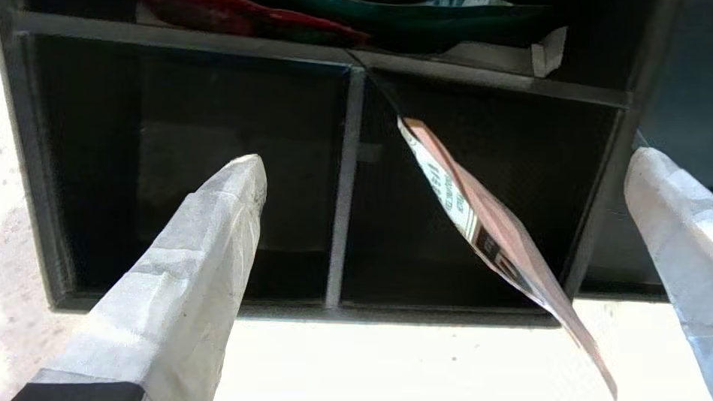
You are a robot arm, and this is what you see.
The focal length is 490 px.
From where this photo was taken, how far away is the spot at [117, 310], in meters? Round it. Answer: Approx. 0.08 meters.
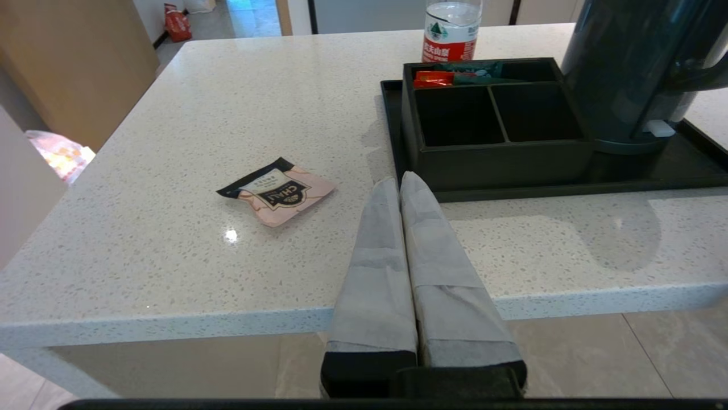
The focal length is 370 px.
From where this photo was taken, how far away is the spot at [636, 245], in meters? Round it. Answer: Approx. 0.33 meters.
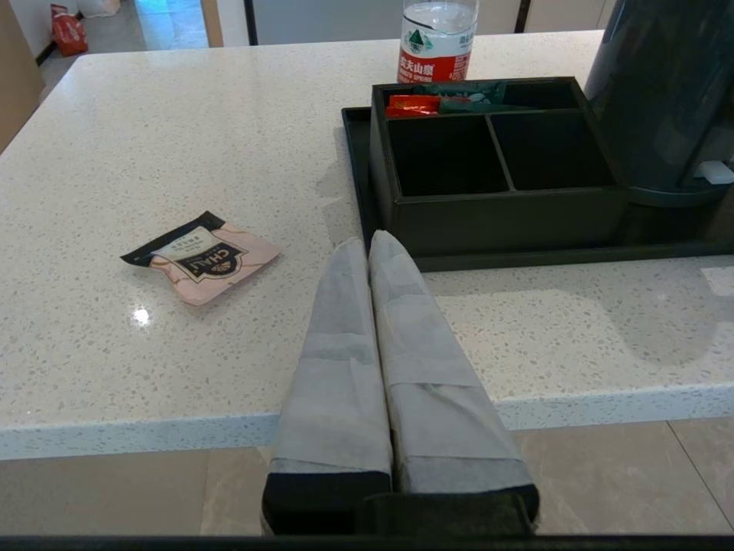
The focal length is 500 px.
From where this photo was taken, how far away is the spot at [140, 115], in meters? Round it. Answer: Approx. 0.53 meters.
